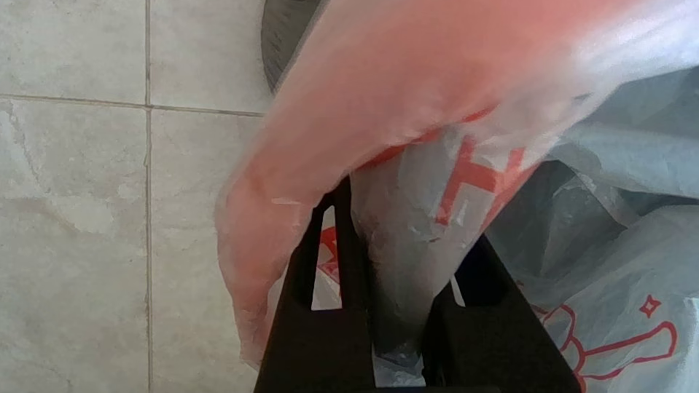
<question>The spot at pixel (1, 4) — depth? I need it in centimeters. Leave out the unit.</question>
<answer>28.8</answer>
<question>Compared with the spot at pixel (47, 186), is the spot at pixel (200, 382) closer to the camera?</question>
<answer>nope</answer>
<question>Compare the spot at pixel (144, 328) with the spot at pixel (127, 118): which one is closer to the camera?</question>
<answer>spot at pixel (127, 118)</answer>
<question>Range to the spot at pixel (148, 74)? I need it in centimeters. Leave out the unit.</question>
<answer>32.8</answer>
<question>What's the straight distance from the spot at pixel (47, 186) over to the spot at pixel (148, 74)? I need it in centimeters. Leave out the unit.</question>
<answer>11.3</answer>
